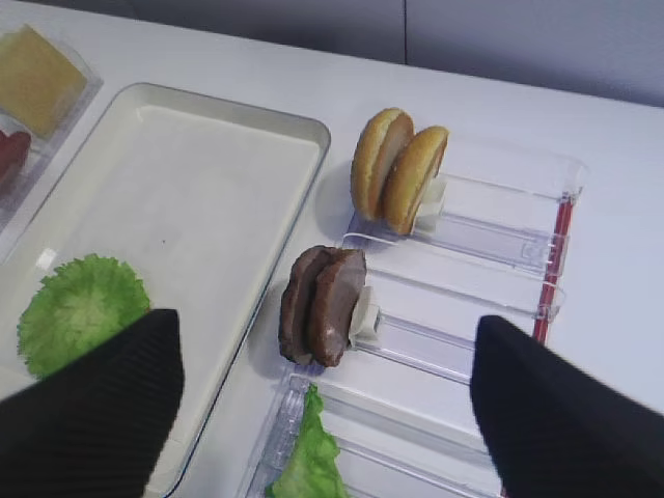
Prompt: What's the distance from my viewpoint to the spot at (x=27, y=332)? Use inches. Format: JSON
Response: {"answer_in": 17}

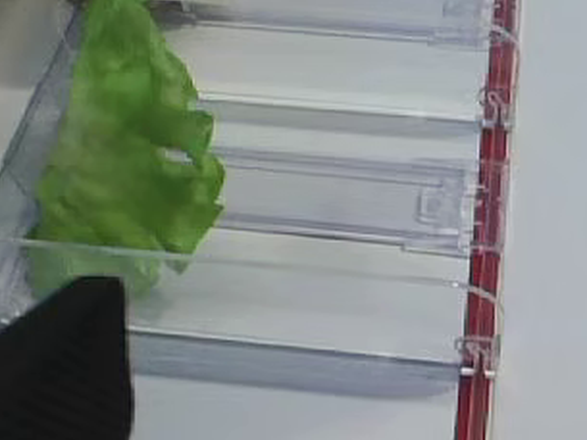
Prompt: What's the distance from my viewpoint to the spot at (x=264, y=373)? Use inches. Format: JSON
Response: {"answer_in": 13}

